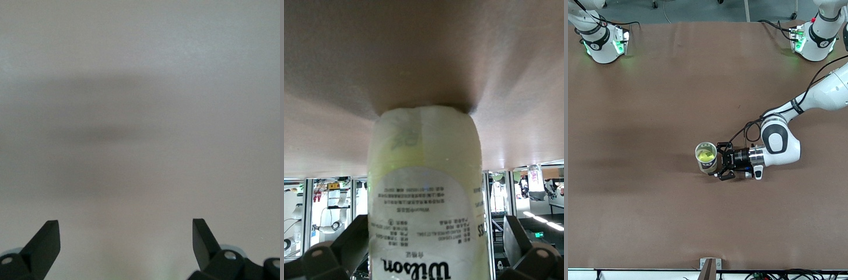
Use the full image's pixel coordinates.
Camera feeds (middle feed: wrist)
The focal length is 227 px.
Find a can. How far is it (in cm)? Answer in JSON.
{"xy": [423, 192], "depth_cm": 11.1}
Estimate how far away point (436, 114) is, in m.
0.123
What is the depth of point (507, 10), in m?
0.061
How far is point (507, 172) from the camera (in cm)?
134.2
